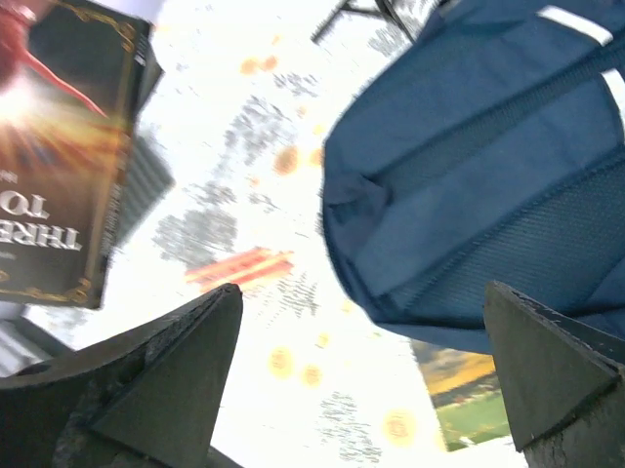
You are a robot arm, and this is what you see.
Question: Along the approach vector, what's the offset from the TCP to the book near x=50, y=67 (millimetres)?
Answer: 189 millimeters

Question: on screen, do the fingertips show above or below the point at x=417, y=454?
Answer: Above

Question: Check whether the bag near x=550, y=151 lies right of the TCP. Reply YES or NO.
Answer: YES

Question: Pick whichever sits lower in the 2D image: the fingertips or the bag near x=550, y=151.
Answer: The fingertips

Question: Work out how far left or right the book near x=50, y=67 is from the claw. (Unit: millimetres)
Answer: Left: 212 millimeters

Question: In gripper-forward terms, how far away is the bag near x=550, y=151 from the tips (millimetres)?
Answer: 181 millimeters

